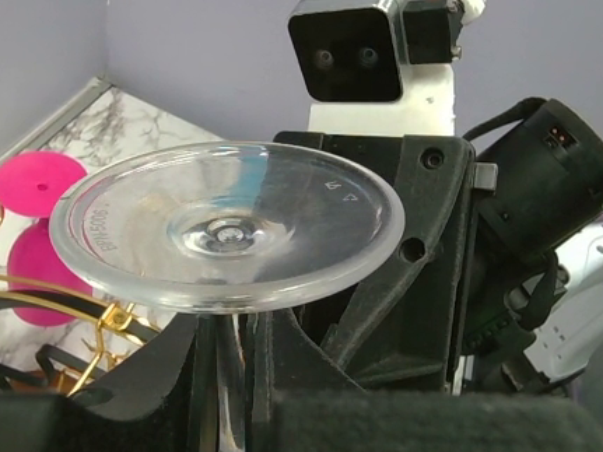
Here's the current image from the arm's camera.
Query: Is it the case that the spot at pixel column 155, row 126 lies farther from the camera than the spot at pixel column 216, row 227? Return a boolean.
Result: True
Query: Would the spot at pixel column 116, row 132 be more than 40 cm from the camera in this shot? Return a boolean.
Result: True
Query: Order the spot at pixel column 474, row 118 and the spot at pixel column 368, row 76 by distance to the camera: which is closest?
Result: The spot at pixel column 368, row 76 is in front.
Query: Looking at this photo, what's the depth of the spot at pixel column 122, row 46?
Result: Approximately 94.7 cm.
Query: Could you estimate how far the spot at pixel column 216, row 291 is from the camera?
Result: Approximately 8.6 cm.
